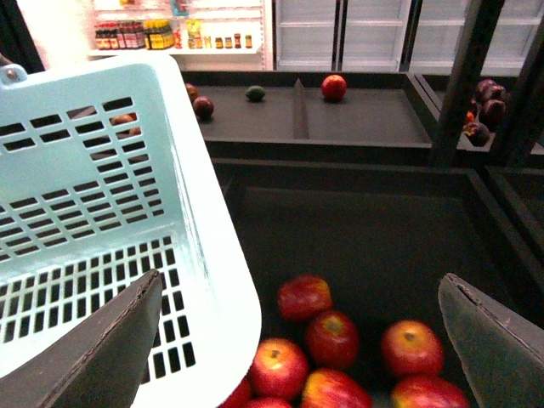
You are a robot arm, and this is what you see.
How would the gripper need to translate, in its own coordinates, for its tips to touch the apple near column 331, row 339? Use a full sentence.
=> In the end effector's own frame, reaching the apple near column 331, row 339 takes a move of 7.3 cm to the right, 32.1 cm down and 23.7 cm forward.
Which side would I find the basket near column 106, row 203 on relative to my fingers, left or right? Use a full sentence.
=> Relative to the gripper, the basket is on the left.
Depth reading at the basket? Use a full sentence.
=> The depth at the basket is 36.6 cm.
